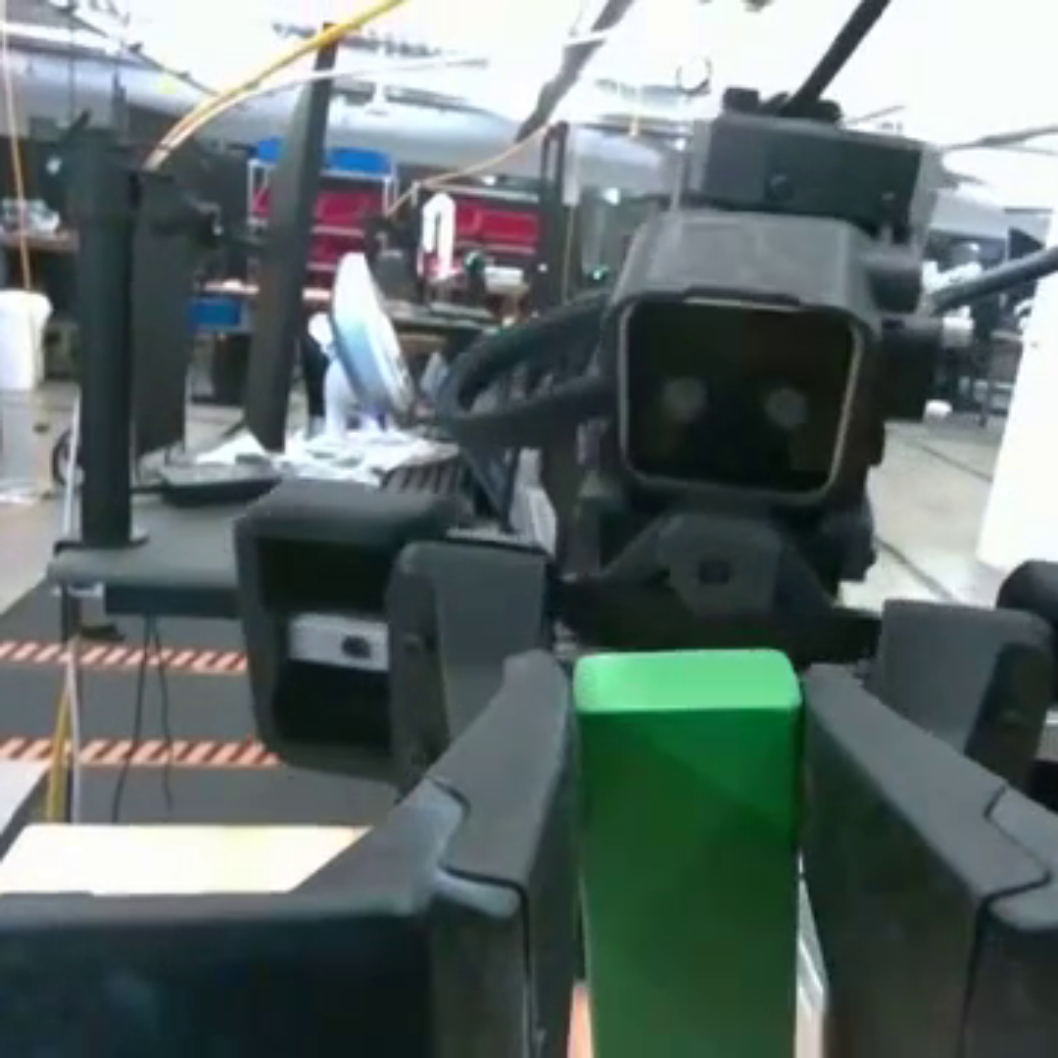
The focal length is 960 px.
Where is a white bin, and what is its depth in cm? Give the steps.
Pixel: (16, 310)
Edges: (14, 292), (14, 389)
Apparent size = 389 − 292 = 97 px
True size ≈ 46.4 cm
Depth = focal length × true size ÷ apparent size = 960 × 46.4 ÷ 97 = 459.2 cm
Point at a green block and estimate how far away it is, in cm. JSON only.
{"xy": [689, 715], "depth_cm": 9.7}
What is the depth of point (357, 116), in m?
4.140
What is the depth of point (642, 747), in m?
0.098
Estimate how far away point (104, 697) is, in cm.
253.9
